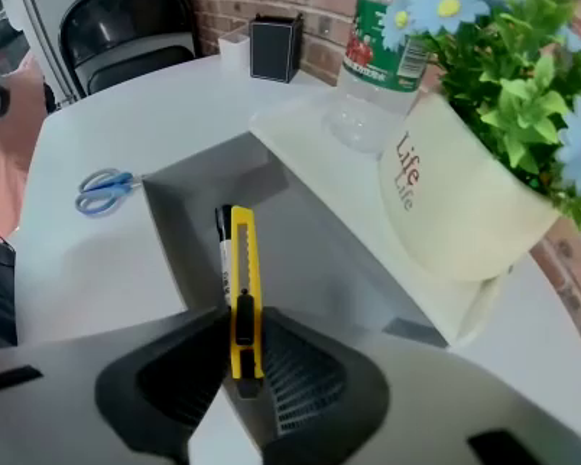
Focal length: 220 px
distance from camera to the yellow utility knife at x=243, y=290 in cm? Roughly is fine. Leave out the unit.
12
How far into the scene is the black chair at x=123, y=19, counting from the camera in cm? Roughly is fine. Leave out the unit.
33
How far away from the viewer does the surface at x=356, y=240 sit in cm? Roughly is fine. Leave out the unit.
18
